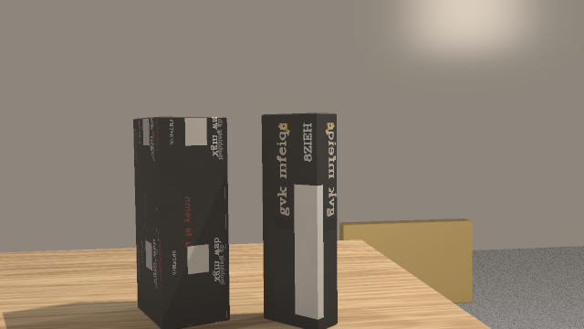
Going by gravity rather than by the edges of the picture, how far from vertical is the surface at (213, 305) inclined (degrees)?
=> 0 degrees
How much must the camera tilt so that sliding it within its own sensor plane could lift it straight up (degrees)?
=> 3 degrees
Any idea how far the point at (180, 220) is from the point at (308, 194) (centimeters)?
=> 9 centimetres
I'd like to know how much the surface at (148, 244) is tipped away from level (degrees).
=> 90 degrees
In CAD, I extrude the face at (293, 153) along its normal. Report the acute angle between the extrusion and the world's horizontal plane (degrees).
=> 0 degrees
